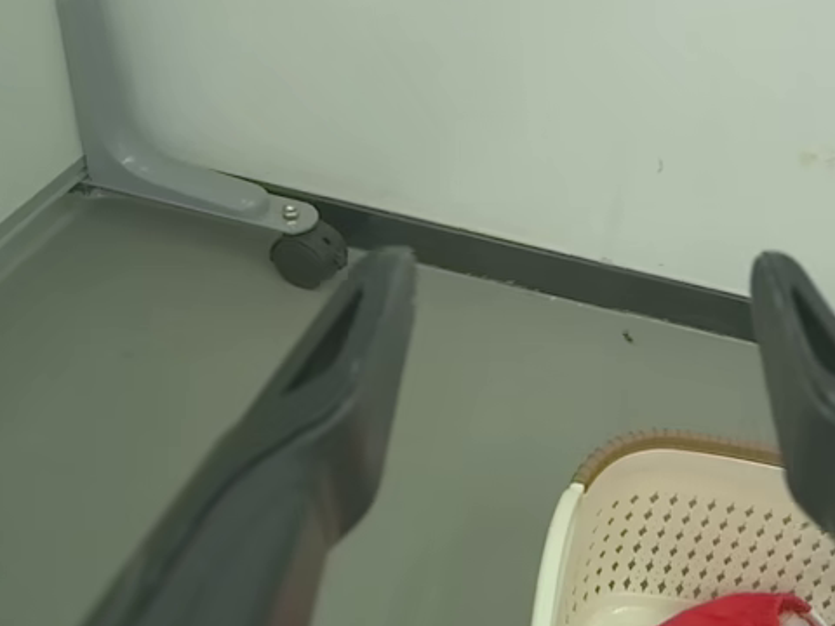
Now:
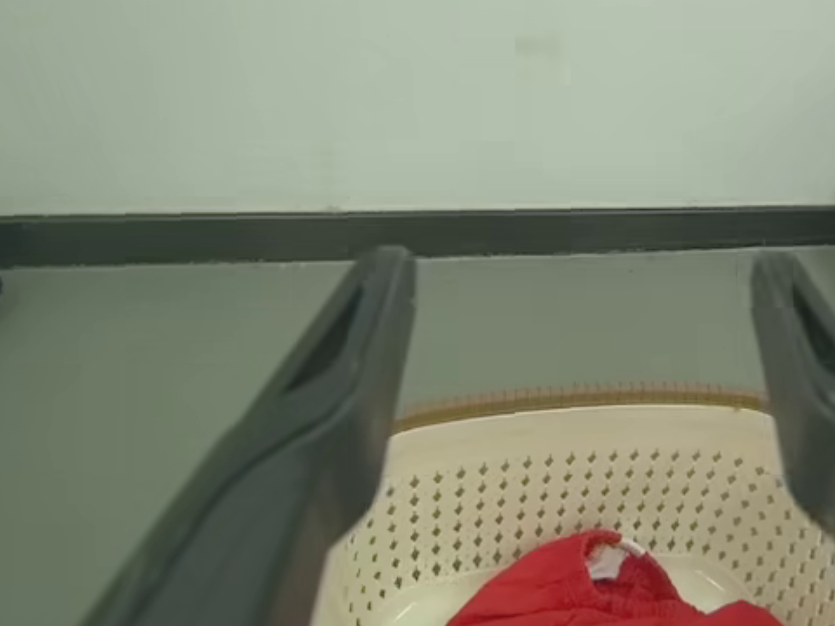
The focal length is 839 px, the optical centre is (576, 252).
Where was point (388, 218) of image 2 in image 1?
[649, 279]
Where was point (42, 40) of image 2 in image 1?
[435, 80]
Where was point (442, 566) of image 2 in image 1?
[650, 583]
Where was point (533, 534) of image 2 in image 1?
[733, 581]
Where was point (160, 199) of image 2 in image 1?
[475, 222]
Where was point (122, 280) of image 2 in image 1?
[426, 280]
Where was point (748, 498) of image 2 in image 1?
out of view
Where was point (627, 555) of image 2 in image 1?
out of view
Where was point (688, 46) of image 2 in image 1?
out of view
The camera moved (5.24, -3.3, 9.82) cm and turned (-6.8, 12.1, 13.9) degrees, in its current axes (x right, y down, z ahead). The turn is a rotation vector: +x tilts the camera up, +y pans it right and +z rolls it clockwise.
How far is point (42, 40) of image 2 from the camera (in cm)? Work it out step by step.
Same point in image 1: (435, 80)
Lens distortion: too large to triangulate
Depth ≈ 54.5 cm
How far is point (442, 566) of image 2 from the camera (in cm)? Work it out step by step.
Same point in image 1: (650, 583)
Lens distortion: small
Corrected for the turn = (650, 583) rotated by (6.8, -12.1, -13.9) degrees = (537, 467)
Disparity in y = 467 − 566 = -99 px
Pixels from centre = 467 − 252 = 215 px
Depth = (focal length × move down − pixels from centre × move ahead) ÷ disparity = (839 × (-3.3) − 215 × 9.82) ÷ (-99) = (-2768.7 − 2111.3) ÷ (-99) = -4880 ÷ (-99) = 49.3 cm
